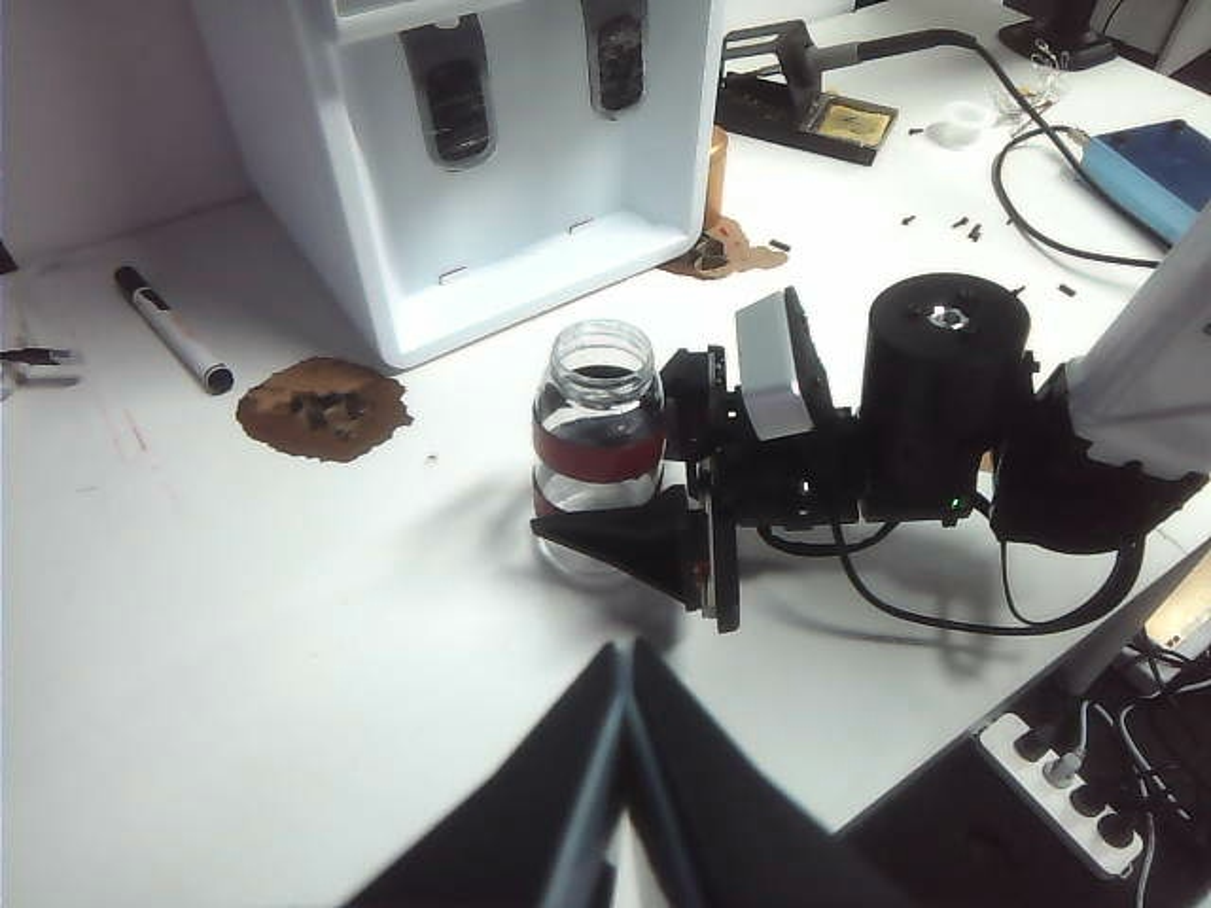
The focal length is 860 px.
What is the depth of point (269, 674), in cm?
41.9
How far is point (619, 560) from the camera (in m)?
0.387
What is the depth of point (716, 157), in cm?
61.5
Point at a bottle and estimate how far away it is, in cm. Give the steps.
Pixel: (598, 445)
Edges: (598, 320), (598, 509)
Size in pixels = 509 - 320 = 189 px
True size ≈ 8.5 cm
Distance from the camera = focal length * true size / size in pixels = 860 * 8.5 / 189 = 38.7 cm
